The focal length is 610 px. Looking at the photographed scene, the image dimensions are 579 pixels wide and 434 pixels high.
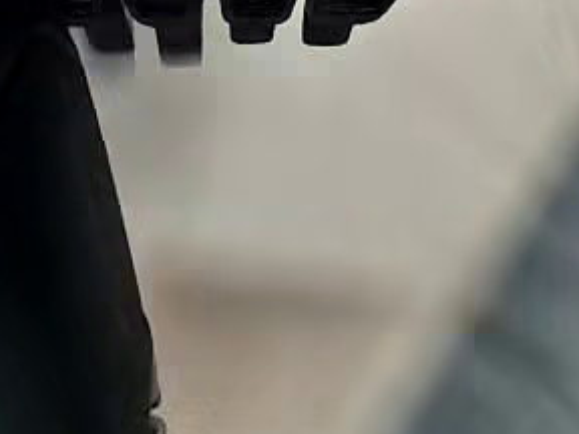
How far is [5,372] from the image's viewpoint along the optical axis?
0.190 ft

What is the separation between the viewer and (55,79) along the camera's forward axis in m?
0.059

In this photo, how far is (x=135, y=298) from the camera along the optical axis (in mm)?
77

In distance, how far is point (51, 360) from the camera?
61mm

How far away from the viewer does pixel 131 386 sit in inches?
2.92

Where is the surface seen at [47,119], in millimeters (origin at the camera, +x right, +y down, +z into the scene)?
(-24, -10, 58)

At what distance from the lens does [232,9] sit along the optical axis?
0.383ft

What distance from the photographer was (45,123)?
58 mm

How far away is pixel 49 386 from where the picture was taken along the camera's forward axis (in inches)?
2.43

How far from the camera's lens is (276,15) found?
123 millimetres
